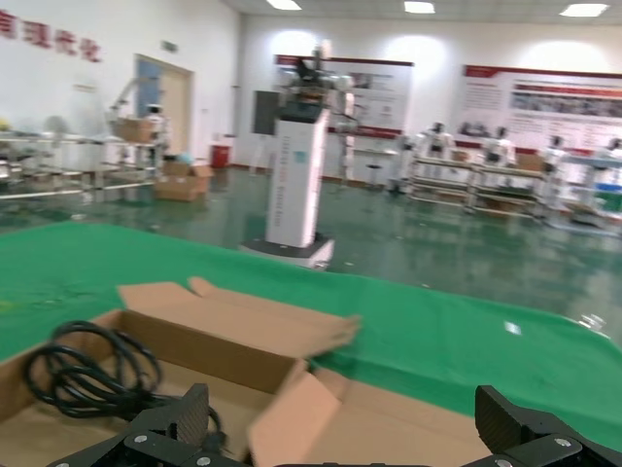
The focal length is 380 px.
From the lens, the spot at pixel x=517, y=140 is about 20.2 feet away.
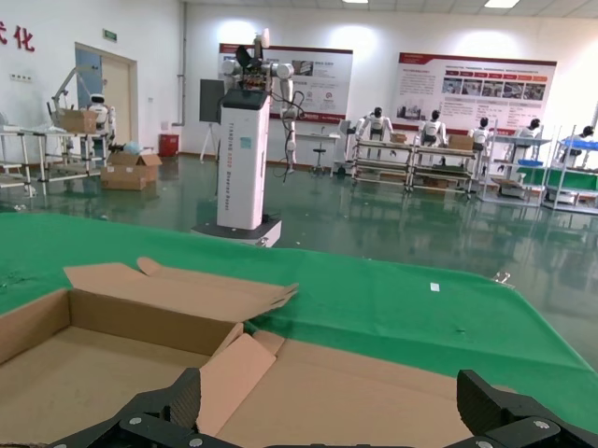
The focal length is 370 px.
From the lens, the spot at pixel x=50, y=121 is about 16.1 feet away.
